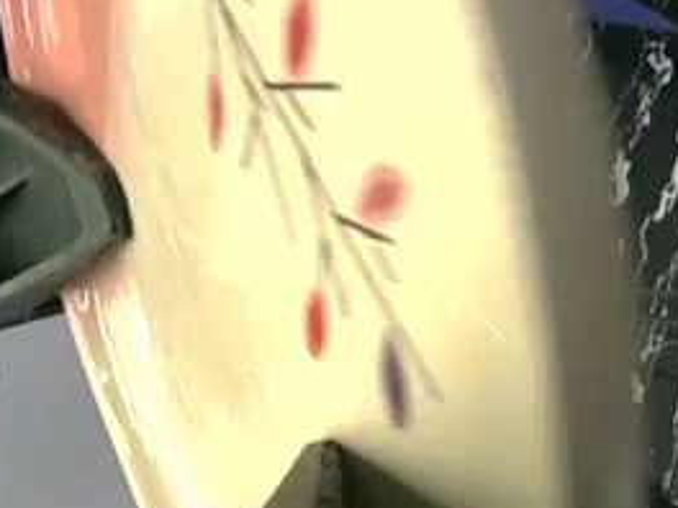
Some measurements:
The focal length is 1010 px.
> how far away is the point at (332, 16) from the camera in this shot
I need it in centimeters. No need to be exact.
11 centimeters
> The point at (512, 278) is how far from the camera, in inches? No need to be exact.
3 inches
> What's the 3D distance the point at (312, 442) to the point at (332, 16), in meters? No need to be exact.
0.06 meters
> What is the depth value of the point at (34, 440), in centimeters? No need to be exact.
80 centimeters
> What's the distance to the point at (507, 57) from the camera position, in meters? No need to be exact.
0.08 meters
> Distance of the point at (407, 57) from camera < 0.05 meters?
no
